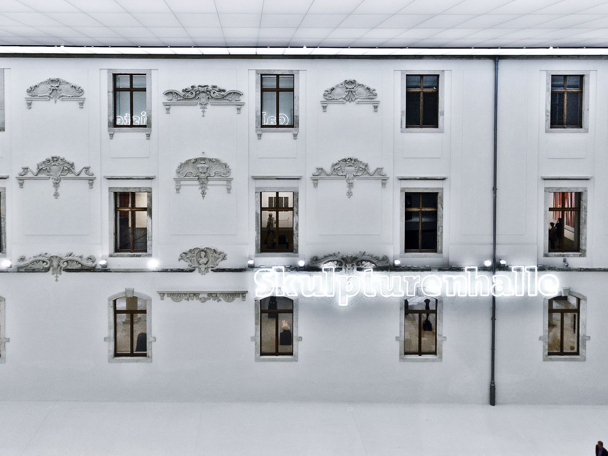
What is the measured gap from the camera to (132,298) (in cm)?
1633

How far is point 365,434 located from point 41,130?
37.4 feet

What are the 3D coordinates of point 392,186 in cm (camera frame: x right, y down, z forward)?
(236, -109, 1610)

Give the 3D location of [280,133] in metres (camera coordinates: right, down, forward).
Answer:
(-0.61, -2.51, 16.03)

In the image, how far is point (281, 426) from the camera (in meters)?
14.9

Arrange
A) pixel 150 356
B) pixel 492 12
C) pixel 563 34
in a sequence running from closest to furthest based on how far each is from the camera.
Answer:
1. pixel 492 12
2. pixel 563 34
3. pixel 150 356

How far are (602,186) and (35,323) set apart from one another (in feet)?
51.2

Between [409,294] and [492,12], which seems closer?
[492,12]

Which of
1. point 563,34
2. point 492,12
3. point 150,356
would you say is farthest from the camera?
point 150,356

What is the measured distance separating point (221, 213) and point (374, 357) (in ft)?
18.6

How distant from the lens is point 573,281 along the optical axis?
53.1 feet

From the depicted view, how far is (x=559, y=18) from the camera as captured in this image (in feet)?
40.4

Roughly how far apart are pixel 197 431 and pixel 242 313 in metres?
3.28

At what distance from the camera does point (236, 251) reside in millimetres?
16152

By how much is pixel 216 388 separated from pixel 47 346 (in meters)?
4.69

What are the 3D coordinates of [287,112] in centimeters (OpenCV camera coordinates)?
(-44, -316, 1658)

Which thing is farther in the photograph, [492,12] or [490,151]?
[490,151]

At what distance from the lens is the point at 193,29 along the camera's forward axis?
1346cm

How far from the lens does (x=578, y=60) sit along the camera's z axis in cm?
1605

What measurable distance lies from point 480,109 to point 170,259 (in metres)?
9.21

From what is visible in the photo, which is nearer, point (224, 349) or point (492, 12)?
point (492, 12)

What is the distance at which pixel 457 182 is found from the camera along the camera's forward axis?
1610 cm

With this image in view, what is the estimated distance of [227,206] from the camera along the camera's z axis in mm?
16077
